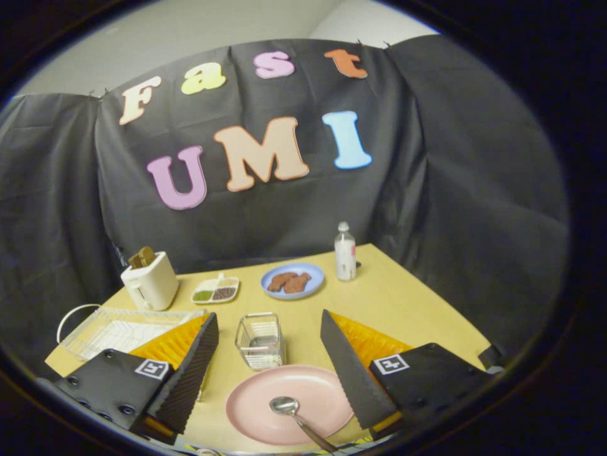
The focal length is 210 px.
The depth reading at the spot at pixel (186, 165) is 32.3 inches.
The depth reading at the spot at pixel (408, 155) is 33.6 inches.
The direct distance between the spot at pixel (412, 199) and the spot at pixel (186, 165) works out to 42.6 inches.
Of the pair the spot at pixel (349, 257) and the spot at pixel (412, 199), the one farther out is the spot at pixel (412, 199).
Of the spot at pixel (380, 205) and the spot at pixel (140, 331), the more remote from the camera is the spot at pixel (380, 205).
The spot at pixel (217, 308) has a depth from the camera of 21.0 inches.
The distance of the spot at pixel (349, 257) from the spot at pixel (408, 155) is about 26.8 inches.
